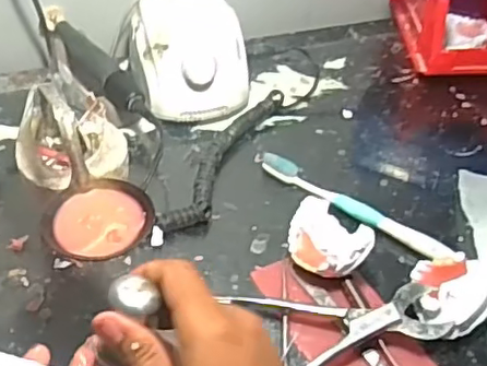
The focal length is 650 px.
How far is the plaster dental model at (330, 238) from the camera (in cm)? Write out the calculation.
Edges: (290, 220), (361, 264)
True span ≈ 6.5 cm
Apparent span = sqrt((361 - 290)^2 + (264 - 220)^2) = 84 px
Distance from the camera = focal length * true span / apparent span = 650 * 6.5 / 84 = 50.3 cm
